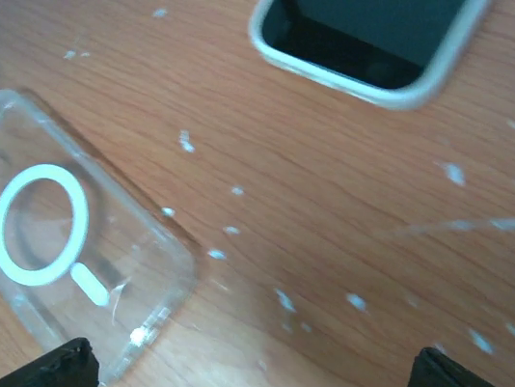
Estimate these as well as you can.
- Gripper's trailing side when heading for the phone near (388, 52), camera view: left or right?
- left
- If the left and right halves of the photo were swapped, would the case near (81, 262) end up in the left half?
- no
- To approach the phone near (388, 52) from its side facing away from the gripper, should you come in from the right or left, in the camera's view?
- right
